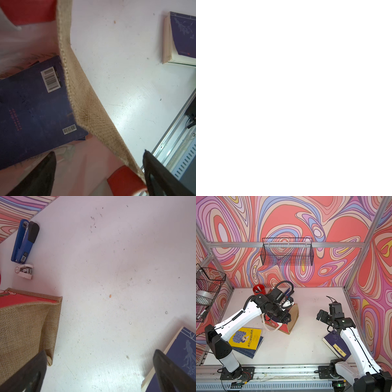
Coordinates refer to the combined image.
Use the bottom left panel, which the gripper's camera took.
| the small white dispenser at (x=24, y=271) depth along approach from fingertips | 0.317 m. |
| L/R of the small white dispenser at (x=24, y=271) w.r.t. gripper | Left. |
